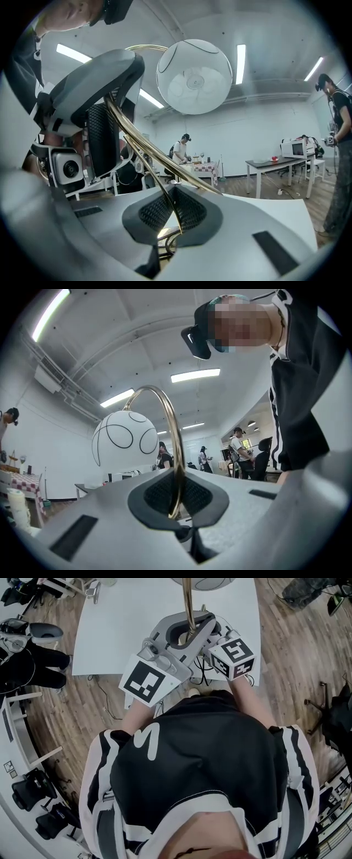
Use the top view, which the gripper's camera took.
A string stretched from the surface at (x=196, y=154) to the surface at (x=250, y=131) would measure 2.28 metres.
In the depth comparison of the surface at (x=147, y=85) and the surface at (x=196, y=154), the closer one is the surface at (x=147, y=85).
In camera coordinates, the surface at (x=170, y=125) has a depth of 4.04 metres.
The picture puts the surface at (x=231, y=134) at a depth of 2.80 metres.
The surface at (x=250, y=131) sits 2.46 metres from the camera.
